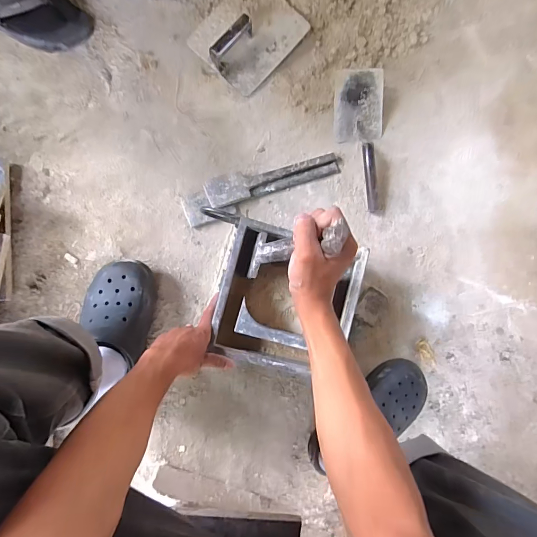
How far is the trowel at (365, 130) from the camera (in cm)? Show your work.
Edge pixels: (375, 68), (370, 213)
Real size ≈ 30.1 cm
Apparent size = √((375 - 370)² + (213 - 68)²) = 145 px
Focal length ≈ 360 px
Distance = focal length · real size / apparent size = 360 · 30.1 / 145 = 74.7 cm
